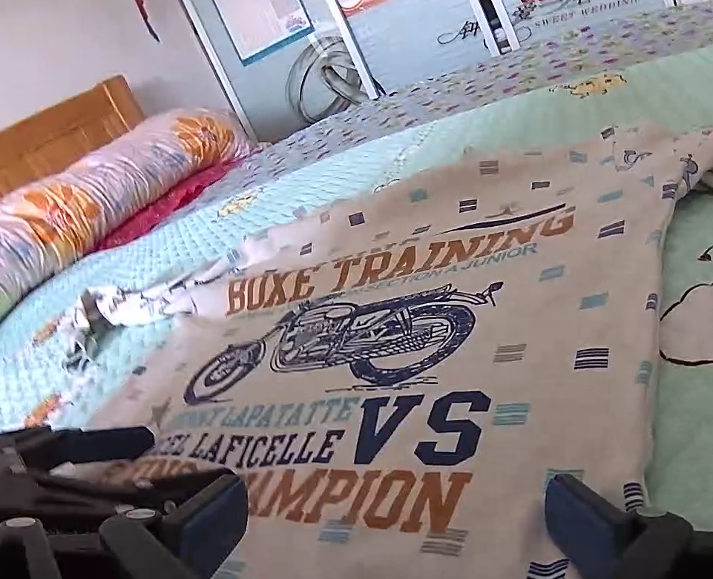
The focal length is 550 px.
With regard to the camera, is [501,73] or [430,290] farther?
[501,73]

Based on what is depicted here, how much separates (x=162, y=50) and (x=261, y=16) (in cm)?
48.6

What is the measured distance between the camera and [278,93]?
255.8 cm

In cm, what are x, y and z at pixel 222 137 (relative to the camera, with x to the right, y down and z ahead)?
(-40.8, -46.7, 161.3)

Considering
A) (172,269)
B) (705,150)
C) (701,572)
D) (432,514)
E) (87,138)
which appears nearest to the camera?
(701,572)

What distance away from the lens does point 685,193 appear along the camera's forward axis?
0.777 ft

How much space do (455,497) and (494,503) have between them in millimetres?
13

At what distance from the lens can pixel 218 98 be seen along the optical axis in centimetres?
259.3

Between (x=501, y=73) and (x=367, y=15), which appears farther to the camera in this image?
(x=367, y=15)

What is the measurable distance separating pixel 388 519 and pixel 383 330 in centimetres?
12.3

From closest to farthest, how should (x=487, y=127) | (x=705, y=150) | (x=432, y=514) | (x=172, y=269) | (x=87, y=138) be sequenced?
1. (x=432, y=514)
2. (x=705, y=150)
3. (x=487, y=127)
4. (x=172, y=269)
5. (x=87, y=138)

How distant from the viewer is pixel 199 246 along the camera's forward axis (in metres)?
0.74

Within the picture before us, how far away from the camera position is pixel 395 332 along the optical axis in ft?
0.87

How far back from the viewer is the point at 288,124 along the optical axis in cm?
263.3

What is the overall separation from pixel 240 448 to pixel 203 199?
1.12 meters

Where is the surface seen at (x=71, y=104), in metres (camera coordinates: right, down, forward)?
(-0.997, -0.668, 1.679)

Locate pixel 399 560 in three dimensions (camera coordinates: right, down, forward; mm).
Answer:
(11, 77, 144)

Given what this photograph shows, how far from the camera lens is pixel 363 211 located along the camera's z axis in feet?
1.41

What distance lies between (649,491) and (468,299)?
0.15 metres

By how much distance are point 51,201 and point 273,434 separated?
3.780 feet

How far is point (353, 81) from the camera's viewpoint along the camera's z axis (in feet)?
7.93

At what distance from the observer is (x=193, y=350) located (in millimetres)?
379

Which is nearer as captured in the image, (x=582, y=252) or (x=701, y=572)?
(x=701, y=572)
